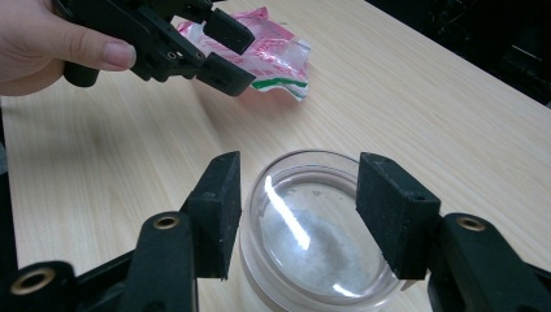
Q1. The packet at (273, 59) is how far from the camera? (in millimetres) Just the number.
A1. 314

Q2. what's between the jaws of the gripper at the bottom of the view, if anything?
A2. a clear round container

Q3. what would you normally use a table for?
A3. putting things on or working at

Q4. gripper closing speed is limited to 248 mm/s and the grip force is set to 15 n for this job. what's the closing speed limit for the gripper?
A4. the gripper's closing speed is limited to 248 mm/s.

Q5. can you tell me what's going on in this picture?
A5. a gripper's two black jaws are positioned around a clear round container on a light wood table, while a hand at the upper left holds another black gripper-like device near a crumpled pink wrapper.

